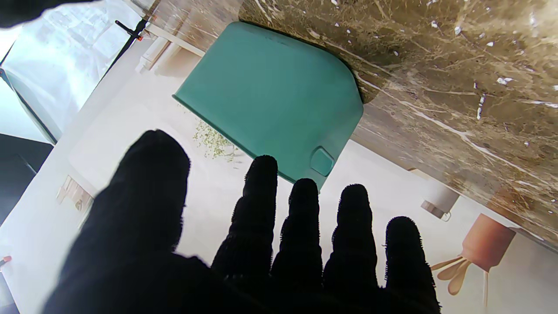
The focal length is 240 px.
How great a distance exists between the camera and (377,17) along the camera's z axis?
0.599ft

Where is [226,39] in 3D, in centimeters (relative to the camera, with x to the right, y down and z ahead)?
(-7.7, -16.7, 32.8)

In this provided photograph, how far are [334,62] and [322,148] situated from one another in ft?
0.319

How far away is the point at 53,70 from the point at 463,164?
7.290 feet

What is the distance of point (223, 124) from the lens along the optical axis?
0.900 ft

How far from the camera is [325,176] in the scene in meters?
0.336

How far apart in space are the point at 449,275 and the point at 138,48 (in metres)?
1.310

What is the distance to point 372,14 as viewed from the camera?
183mm

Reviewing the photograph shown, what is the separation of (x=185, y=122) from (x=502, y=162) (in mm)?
819

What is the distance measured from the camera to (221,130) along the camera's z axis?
0.899 feet

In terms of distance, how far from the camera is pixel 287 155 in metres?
0.257

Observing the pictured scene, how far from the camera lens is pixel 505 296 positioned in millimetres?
460

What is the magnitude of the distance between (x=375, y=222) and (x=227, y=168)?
0.443m

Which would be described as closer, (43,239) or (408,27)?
(408,27)

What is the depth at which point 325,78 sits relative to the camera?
0.261 meters

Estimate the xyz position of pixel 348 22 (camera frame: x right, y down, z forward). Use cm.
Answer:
(5.8, -12.2, 20.8)

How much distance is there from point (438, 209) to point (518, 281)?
186 millimetres

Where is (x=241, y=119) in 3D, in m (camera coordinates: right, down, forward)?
(-0.046, -0.047, 0.268)

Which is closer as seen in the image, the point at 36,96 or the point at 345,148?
the point at 345,148

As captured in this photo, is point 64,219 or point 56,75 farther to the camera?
point 56,75

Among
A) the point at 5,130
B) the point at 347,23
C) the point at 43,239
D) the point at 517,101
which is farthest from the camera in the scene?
the point at 5,130

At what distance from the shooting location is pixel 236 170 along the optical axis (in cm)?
72.2

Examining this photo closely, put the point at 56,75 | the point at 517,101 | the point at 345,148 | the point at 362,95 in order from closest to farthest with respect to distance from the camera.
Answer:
the point at 517,101 → the point at 362,95 → the point at 345,148 → the point at 56,75
